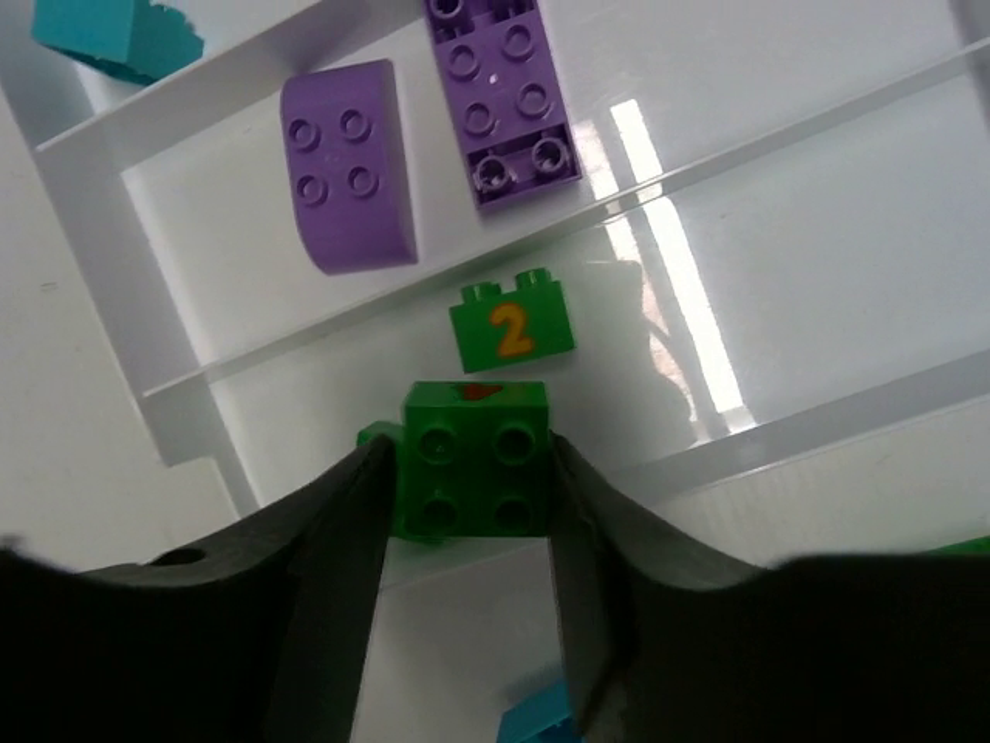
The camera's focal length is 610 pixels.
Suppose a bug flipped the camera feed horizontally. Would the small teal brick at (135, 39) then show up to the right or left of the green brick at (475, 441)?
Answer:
right
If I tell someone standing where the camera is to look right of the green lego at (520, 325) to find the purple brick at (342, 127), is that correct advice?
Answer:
no
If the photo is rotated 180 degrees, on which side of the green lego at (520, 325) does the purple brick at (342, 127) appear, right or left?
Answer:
right
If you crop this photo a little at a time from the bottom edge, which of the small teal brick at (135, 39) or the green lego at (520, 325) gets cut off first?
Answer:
the green lego
